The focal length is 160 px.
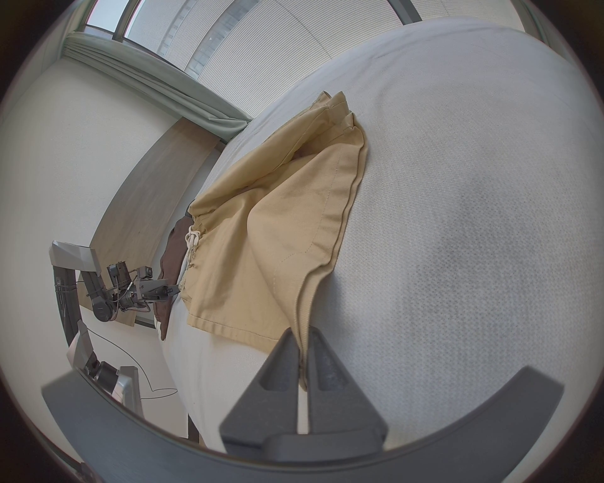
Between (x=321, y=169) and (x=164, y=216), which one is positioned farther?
(x=164, y=216)

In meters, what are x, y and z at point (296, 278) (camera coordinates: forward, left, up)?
(0.092, 0.003, -0.021)

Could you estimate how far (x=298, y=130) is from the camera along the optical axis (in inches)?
5.36

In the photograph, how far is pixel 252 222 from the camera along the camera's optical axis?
148 mm

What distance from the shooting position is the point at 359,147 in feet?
0.394

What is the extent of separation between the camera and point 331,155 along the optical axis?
13.1 centimetres

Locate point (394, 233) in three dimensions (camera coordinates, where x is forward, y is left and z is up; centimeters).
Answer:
(8.8, -5.5, 0.5)

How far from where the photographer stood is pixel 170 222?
0.846m

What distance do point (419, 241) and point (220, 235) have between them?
8.46 inches

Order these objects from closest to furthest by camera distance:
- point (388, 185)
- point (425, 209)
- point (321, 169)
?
point (425, 209)
point (388, 185)
point (321, 169)

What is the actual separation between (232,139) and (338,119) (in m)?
1.335

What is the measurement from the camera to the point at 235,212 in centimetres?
22.5

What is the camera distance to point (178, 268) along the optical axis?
0.417 metres

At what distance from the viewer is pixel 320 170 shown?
0.133 meters

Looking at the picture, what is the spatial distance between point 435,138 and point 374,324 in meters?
0.135

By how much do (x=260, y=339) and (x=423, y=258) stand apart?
0.126 metres

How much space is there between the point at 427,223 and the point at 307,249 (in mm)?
77

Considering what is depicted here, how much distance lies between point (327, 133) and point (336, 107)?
2.6cm

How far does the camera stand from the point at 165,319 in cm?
38.4

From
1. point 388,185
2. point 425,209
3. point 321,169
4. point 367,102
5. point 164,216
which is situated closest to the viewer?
point 425,209

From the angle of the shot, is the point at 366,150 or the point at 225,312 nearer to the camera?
the point at 366,150

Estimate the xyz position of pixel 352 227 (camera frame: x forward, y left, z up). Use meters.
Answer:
(0.108, -0.035, 0.010)
